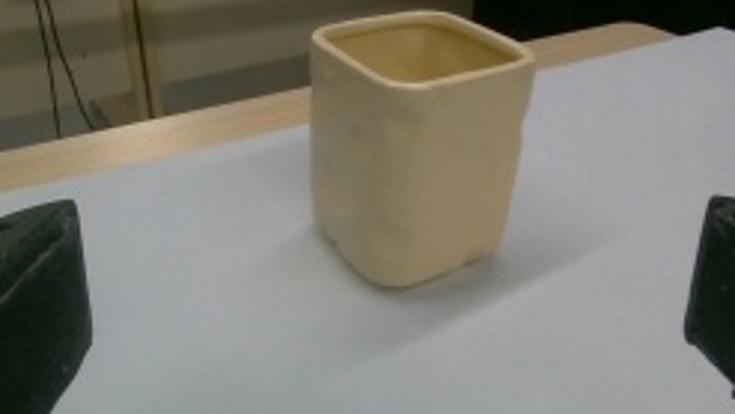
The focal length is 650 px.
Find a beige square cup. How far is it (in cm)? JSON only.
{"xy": [406, 201], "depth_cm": 27.8}
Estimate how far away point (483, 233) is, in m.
0.31
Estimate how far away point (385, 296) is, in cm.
30.9
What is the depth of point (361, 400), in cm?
25.7
